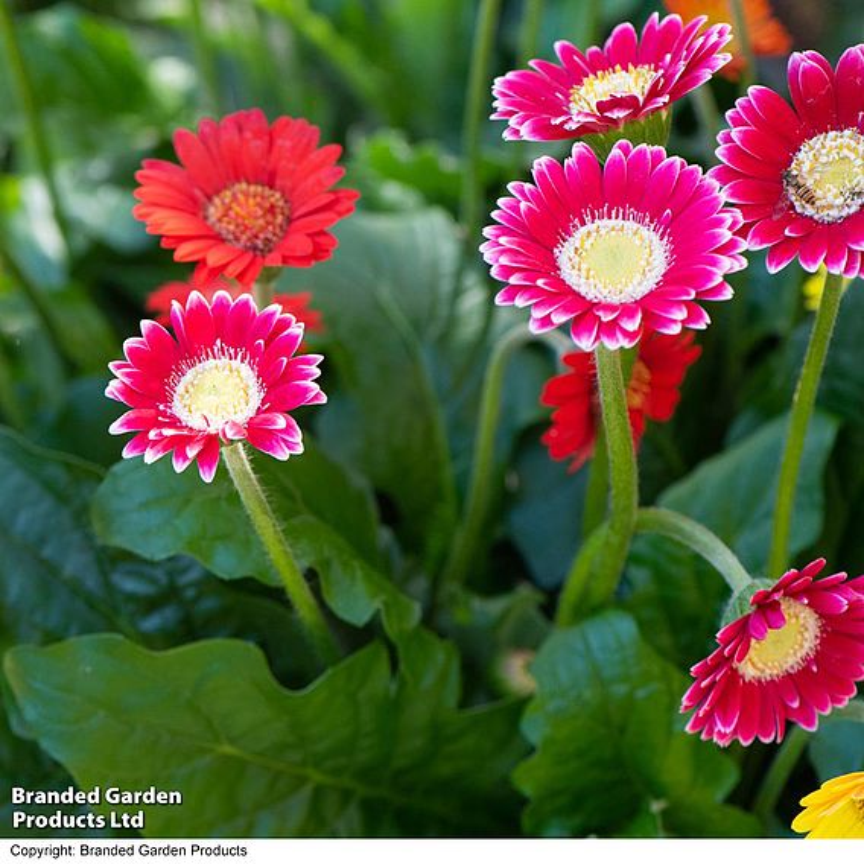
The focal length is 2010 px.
How far off is the pale yellow flower center at 613,260 from whoever took this picture?
=> 21.2 in.
Are the camera and the green stem at 802,420 separated by more than 10 in?
=> Yes.
is the orange flower center at 250,216 closer than 50 in to the camera
=> Yes.
The green leaf at 274,740 from the pale yellow flower center at 613,260, distance?
=> 8.3 in.
Distance between the orange flower center at 250,216 and the green stem at 802,420 please
=> 7.0 in.
Need depth of the green leaf at 274,740 from the camera.
=> 25.7 in.
